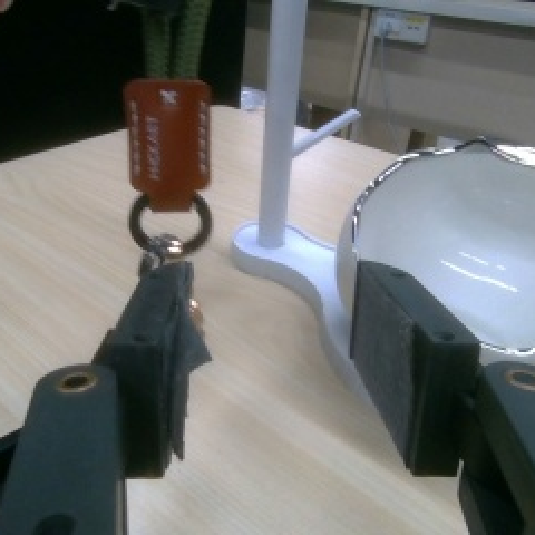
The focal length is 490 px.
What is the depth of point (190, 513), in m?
0.200
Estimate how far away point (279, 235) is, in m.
0.342
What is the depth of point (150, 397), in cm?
7.3
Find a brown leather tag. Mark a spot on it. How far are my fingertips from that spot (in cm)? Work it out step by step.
Where the fingertips would meet: at (267, 295), depth ≈ 11.2 cm
Brown leather tag: at (168, 139), depth ≈ 13.9 cm
Forward = object depth - fingertip depth = 13.9 - 11.2 = 2.7 cm
Right of the fingertips ≈ -2.6 cm
Down from the fingertips ≈ -4.3 cm
Distance = √(forward² + right² + down²) = √(2.7² + (-2.6)² + (-4.3)²) = 5.7 cm
